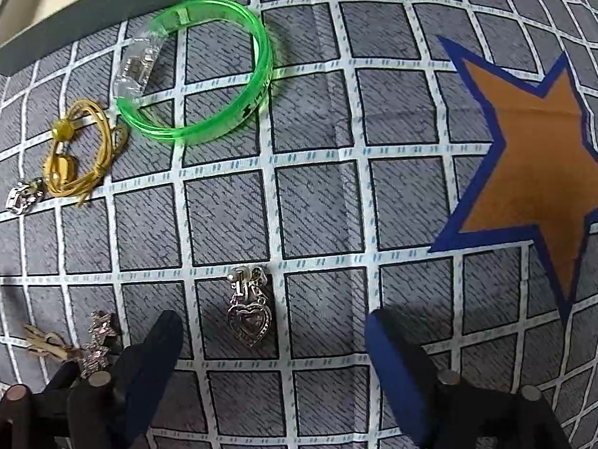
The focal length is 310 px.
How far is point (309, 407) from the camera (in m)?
0.125
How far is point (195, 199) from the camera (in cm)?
13.0
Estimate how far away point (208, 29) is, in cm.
13.0
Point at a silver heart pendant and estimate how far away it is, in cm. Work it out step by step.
Location: (248, 320)
Edge pixels: (227, 324), (270, 324)
Apparent size = 270 - 227 = 43 px
Actual size ~ 1.9 cm
Depth = focal length * actual size / apparent size = 310 * 1.9 / 43 = 13.7 cm
